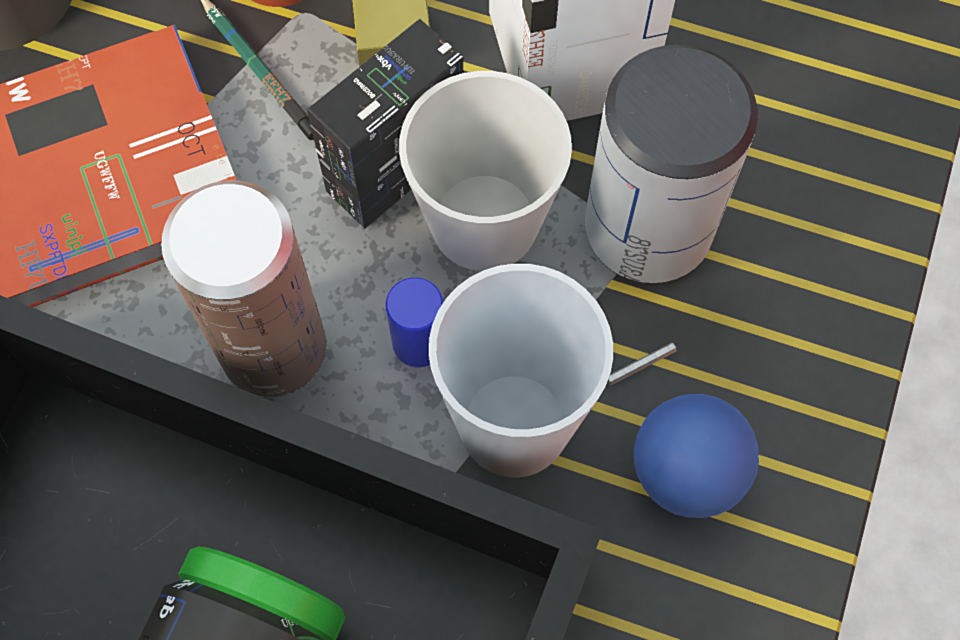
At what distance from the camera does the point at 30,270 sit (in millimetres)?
648

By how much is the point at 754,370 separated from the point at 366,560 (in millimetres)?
211

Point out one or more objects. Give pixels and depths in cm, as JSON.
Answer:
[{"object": "cylinder", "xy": [412, 319], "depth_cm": 60.2}, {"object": "cup", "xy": [485, 164], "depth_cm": 67.5}]

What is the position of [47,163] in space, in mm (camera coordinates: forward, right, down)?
(669, -220, -80)

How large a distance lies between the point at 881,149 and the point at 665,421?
0.706 ft

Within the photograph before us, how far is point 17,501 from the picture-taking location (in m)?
0.622

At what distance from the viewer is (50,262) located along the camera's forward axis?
2.130 feet

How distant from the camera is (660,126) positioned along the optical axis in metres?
0.560

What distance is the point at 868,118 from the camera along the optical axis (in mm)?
701

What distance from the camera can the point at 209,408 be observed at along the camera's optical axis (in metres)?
0.563

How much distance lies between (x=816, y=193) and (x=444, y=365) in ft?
0.794

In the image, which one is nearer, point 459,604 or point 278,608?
point 278,608

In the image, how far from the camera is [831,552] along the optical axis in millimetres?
617

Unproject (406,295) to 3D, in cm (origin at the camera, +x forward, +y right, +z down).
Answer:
(60.7, -3.4, -1.1)

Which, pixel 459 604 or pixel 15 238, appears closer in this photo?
pixel 459 604

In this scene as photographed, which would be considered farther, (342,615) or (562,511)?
(562,511)

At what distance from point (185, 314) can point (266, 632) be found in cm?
19.6

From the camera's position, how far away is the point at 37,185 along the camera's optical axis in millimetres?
665
